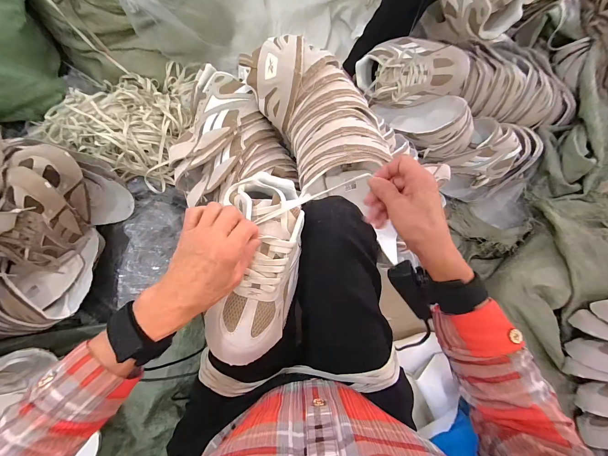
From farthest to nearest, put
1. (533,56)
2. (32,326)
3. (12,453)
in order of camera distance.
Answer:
(533,56) → (32,326) → (12,453)

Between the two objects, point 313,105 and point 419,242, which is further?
point 313,105

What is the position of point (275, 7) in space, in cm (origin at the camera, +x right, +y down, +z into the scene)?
(-10.1, -77.7, 90.9)

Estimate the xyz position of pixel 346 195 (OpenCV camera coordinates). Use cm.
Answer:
(7.7, -5.8, 46.5)

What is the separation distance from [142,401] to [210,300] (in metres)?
0.500

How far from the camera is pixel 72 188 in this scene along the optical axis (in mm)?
536

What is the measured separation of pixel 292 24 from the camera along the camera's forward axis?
90.7 cm

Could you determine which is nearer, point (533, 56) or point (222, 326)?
point (222, 326)

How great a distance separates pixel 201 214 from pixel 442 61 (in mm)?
742

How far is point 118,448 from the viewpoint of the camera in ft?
1.898

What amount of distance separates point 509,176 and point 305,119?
0.668 m

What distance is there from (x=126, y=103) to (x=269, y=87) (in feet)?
1.723

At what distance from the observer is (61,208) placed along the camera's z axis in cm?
50.1

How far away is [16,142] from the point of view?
54.1 cm

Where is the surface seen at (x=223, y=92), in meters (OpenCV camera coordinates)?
(-0.142, -0.240, 0.455)

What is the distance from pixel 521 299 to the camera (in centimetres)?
57.8

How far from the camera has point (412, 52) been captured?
66.9 cm

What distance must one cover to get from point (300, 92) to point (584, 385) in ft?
2.672

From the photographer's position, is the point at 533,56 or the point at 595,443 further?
the point at 533,56

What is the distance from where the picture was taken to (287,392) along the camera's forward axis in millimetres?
290

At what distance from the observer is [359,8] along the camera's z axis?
2.967ft

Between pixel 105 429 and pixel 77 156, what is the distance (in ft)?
2.020

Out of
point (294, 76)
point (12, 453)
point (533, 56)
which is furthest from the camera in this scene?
point (533, 56)
